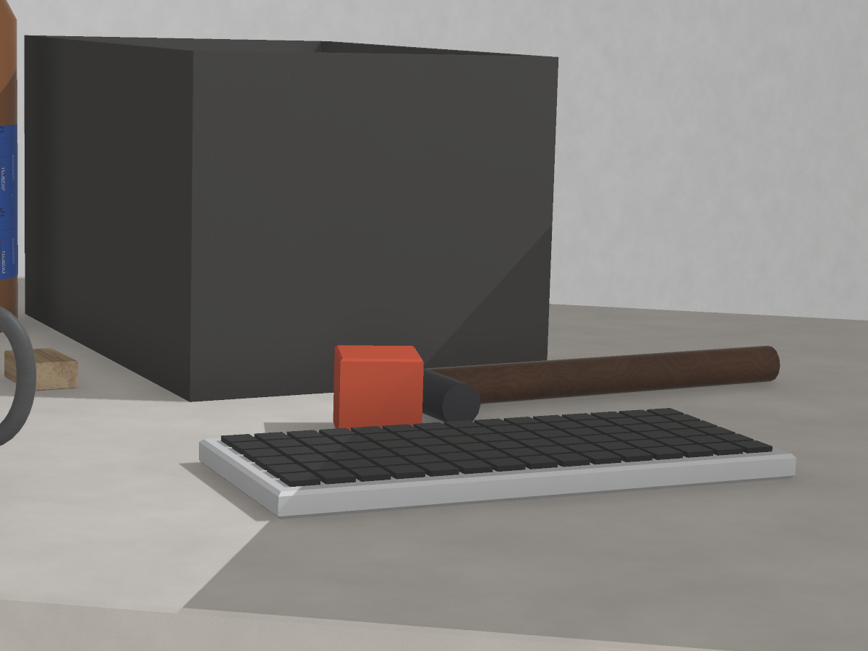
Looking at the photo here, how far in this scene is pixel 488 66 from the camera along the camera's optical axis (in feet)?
4.389

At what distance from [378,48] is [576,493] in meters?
0.615

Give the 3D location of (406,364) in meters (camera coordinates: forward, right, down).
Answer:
(1.174, -0.016, 0.022)

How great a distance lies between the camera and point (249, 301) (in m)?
1.286

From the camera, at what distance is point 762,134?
5736 mm

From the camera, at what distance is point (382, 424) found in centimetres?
117.8

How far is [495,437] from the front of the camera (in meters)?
1.116

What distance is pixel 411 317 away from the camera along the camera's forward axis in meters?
1.340

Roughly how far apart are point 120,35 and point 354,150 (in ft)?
10.926

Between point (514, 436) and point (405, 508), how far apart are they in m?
0.121

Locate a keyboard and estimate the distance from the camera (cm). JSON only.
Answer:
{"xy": [486, 461], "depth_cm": 106.0}

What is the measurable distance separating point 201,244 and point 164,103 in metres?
0.099

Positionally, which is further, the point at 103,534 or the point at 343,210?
the point at 343,210

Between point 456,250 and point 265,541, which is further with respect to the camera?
point 456,250

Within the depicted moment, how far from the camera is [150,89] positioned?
1317mm

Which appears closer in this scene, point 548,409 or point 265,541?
point 265,541

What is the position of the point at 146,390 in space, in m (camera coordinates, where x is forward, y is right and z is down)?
(1.310, -0.186, 0.042)

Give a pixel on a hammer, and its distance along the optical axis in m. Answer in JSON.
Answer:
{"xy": [589, 377], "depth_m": 1.319}

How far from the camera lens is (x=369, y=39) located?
4915mm
